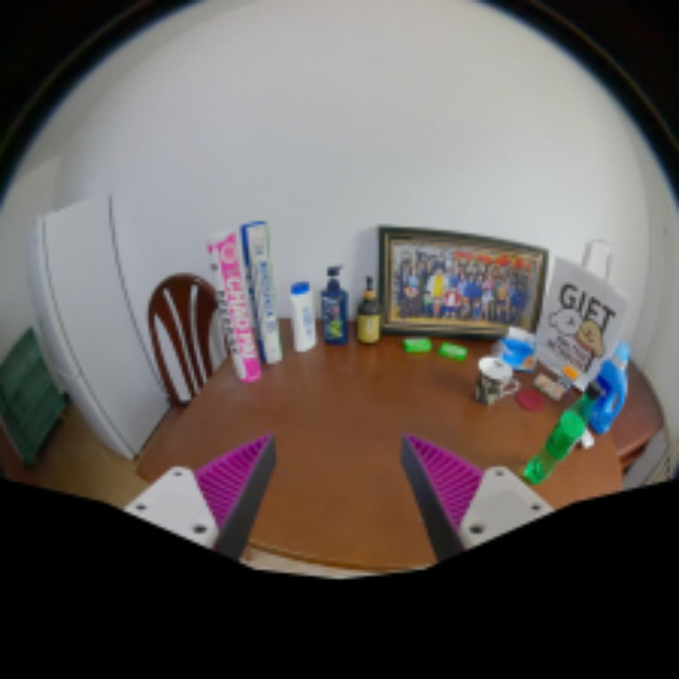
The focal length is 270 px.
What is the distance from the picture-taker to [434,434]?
0.525 metres

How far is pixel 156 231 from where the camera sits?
0.882 m

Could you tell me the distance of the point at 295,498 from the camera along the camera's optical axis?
411mm

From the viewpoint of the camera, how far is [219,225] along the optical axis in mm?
855

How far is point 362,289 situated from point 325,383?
0.388m

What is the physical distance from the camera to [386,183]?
2.373ft

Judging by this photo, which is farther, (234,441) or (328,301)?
(328,301)

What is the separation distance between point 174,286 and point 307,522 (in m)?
0.920

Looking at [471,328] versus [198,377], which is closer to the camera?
[471,328]

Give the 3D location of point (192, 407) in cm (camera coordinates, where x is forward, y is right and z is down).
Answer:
(60.6, -38.9, 18.2)

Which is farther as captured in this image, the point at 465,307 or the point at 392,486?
the point at 465,307

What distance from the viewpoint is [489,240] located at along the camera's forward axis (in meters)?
0.704

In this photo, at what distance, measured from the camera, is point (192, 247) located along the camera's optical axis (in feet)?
2.974

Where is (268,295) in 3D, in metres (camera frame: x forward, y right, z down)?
(0.668, -0.187, -0.112)

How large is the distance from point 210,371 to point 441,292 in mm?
971

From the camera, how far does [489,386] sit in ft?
1.812

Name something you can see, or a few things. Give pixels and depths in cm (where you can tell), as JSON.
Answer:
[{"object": "round wooden table", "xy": [334, 410], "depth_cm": 60.4}, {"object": "small green lid", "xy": [456, 350], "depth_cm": 76.2}, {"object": "green cup", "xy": [495, 383], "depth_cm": 53.9}, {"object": "wooden chair", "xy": [186, 328], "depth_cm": 94.2}, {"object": "white bag marked GIFT", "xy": [583, 313]}]

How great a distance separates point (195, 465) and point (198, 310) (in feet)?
2.138
